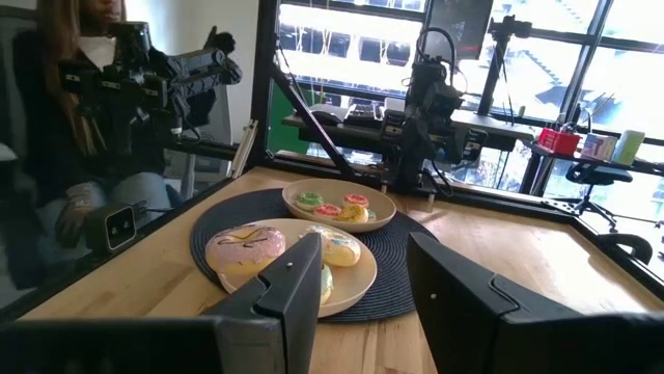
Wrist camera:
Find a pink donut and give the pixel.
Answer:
column 246, row 247
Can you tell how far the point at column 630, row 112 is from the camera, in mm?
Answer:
The point at column 630, row 112 is at a depth of 3092 mm.
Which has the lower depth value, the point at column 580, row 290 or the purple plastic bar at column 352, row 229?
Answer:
There isn't a purple plastic bar in this view.
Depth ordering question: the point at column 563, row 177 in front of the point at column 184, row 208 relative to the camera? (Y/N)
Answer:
N
